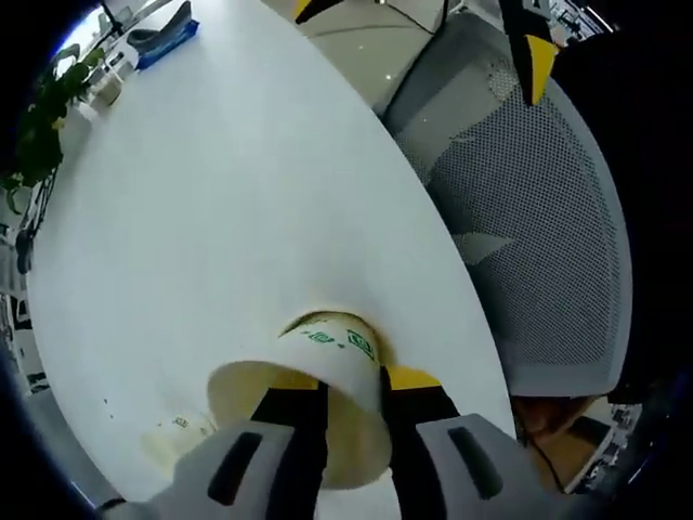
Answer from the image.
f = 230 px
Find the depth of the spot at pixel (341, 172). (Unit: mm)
223 millimetres.

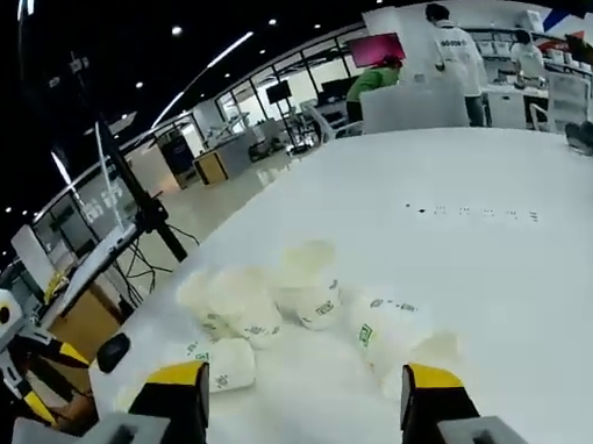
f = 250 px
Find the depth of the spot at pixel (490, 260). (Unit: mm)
238 millimetres.

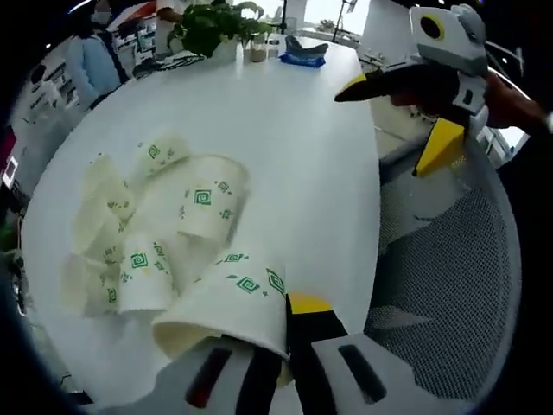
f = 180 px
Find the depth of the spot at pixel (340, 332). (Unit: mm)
64 millimetres.

